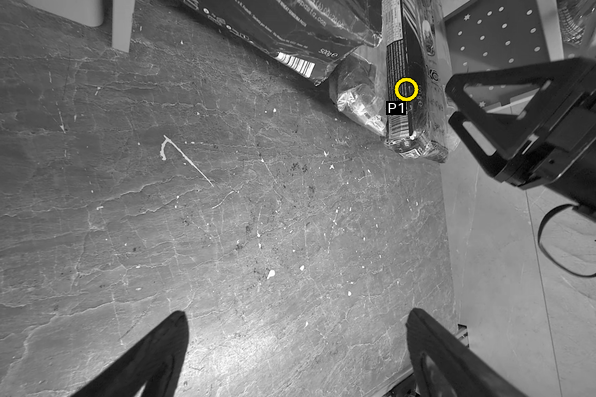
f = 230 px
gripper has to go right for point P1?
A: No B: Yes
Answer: B
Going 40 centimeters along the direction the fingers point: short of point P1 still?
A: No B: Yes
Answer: A
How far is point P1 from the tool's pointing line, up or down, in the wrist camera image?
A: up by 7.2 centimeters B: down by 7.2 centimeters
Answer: A
